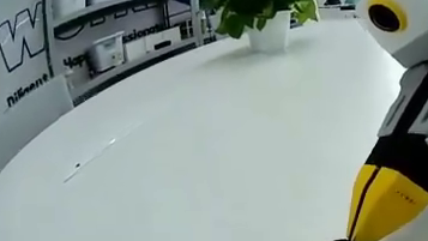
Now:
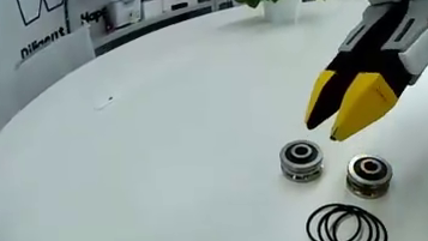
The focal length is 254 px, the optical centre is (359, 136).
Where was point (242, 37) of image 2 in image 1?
[227, 74]
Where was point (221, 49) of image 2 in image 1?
[203, 91]
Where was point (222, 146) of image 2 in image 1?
out of view
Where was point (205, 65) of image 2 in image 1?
[184, 114]
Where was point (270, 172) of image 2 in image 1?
out of view
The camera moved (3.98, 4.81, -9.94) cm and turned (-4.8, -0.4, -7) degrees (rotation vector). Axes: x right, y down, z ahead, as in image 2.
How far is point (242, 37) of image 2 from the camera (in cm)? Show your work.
Match in image 1: (227, 74)
Lens distortion: too large to triangulate
Depth by eye ≈ 62.5 cm
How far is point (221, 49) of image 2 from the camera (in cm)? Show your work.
Match in image 1: (203, 91)
Lens distortion: too large to triangulate
Depth by eye ≈ 53.8 cm
